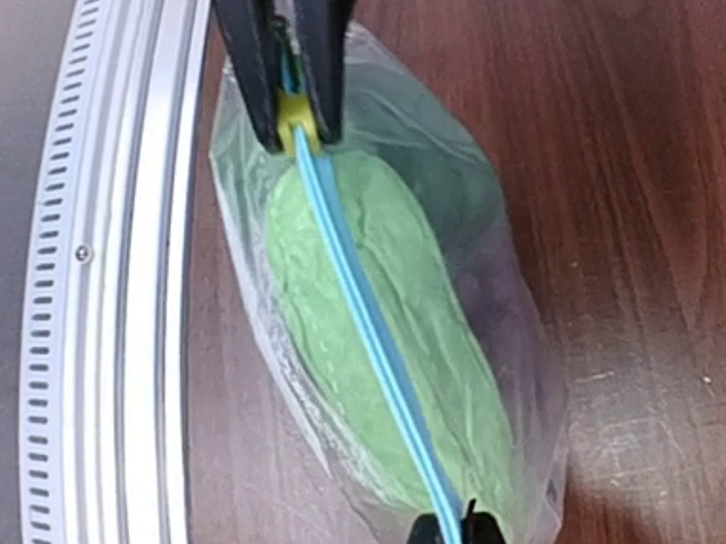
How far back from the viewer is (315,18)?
0.12m

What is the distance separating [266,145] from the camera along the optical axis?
13.4cm

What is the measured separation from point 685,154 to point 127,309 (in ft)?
1.07

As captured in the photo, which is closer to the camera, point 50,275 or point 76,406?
point 76,406

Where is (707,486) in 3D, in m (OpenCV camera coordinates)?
(0.159, 0.107, 0.265)

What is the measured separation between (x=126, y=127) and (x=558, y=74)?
27.6cm

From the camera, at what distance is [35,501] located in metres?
0.36

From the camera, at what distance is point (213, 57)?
39.7 centimetres

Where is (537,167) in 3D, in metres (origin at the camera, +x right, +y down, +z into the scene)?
(0.090, -0.054, 0.322)

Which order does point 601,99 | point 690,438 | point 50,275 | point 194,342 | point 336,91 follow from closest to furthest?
point 336,91, point 690,438, point 601,99, point 194,342, point 50,275

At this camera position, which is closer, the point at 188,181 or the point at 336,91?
the point at 336,91

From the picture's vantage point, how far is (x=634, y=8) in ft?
1.07

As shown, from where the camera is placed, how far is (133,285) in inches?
14.67

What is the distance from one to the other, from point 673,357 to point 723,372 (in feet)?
0.09

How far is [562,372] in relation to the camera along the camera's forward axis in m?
0.30

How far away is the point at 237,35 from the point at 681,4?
0.31 metres

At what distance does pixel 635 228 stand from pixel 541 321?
0.221 feet

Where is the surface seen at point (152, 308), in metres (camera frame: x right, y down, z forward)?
(-0.124, 0.023, 0.366)

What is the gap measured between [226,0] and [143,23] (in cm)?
34.9

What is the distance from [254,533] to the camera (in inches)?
12.64

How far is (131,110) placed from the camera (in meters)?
0.40

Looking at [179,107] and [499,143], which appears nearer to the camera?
[499,143]

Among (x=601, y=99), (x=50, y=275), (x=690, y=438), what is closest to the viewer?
(x=690, y=438)
